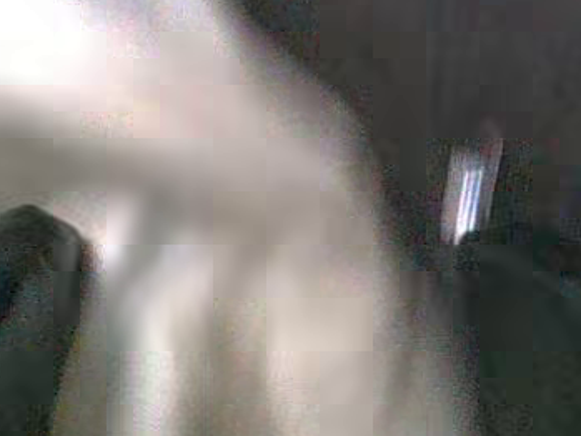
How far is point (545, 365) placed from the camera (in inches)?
3.19

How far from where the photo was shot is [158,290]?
0.102 meters

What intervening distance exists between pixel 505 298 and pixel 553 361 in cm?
1.2

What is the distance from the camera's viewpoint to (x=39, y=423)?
3.16 inches

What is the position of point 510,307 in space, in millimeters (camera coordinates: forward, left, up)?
(88, -27, -11)

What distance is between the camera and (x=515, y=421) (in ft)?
0.289

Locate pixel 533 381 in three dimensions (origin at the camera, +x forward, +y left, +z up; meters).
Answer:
(0.084, -0.028, -0.019)

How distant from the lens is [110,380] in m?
0.098

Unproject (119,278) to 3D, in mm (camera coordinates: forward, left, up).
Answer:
(102, 26, -9)

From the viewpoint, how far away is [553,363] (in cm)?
7.9

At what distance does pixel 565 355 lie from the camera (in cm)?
7.7

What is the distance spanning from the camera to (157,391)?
3.80 inches

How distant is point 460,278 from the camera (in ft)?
0.351
